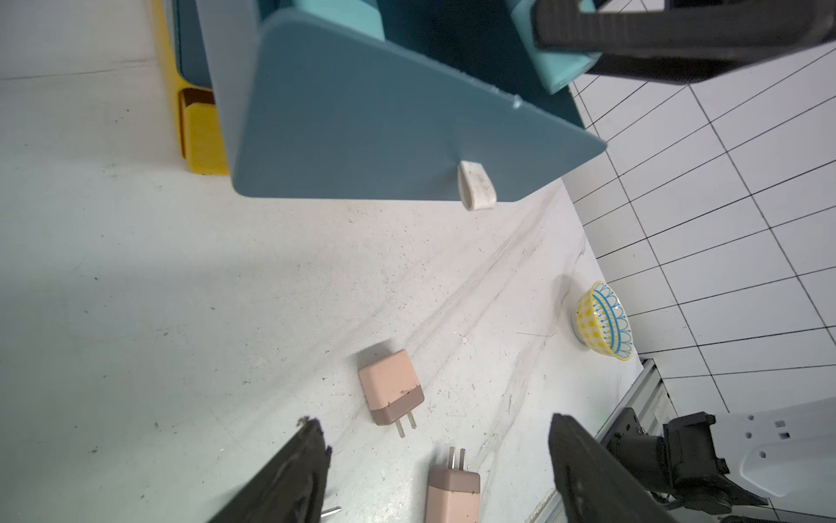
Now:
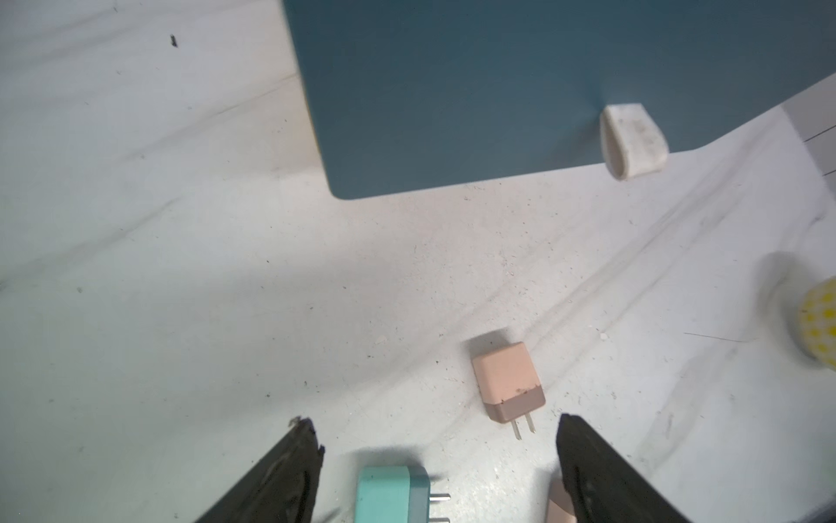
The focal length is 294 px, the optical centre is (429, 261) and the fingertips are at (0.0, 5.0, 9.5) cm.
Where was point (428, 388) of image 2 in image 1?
[314, 406]
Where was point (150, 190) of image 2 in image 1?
out of view
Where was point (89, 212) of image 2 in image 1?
out of view
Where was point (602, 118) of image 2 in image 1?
[459, 168]
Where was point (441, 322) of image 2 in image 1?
[327, 338]
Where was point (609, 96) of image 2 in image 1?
[462, 154]
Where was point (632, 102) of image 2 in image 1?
[476, 161]
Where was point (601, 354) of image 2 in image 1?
[464, 354]
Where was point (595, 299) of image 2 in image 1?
[458, 310]
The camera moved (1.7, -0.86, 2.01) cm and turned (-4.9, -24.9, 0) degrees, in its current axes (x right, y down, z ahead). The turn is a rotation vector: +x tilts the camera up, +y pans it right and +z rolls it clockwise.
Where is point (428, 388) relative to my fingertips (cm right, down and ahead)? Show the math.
Same point in image 1: (314, 406)
Lens distortion: small
With the camera's turn undone = (314, 406) rotated by (4.9, 24.9, 0) degrees = (449, 367)
Shift in x = 449 - 428 = 21 px
Pixels from centre = 449 - 429 = 20 px
Depth = (focal length × move right - pixels from centre × move ahead) / shift = (294 × 1.7 - 20 × 2.01) / 21 = (499.8 - 40.2) / 21 = 459.6 / 21 = 21.9 cm
Right of the camera ≈ -0.1 cm
Down from the camera ≈ 8.8 cm
From the fingertips = (right, down, depth) - fingertips = (-0.1, 8.8, 21.9) - (0.0, 5.0, 9.5) = (-0.1, 3.8, 12.4) cm
Between the fingers? no
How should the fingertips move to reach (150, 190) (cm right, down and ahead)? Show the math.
Same point in image 1: out of view, so can't triangulate
Estimated depth ≈ 21.2 cm
Right of the camera ≈ -20.2 cm
Down from the camera ≈ -4.8 cm
From the fingertips = (right, down, depth) - fingertips = (-20.2, -4.8, 21.2) - (0.0, 5.0, 9.5) = (-20.2, -9.8, 11.7) cm
Between the fingers? no
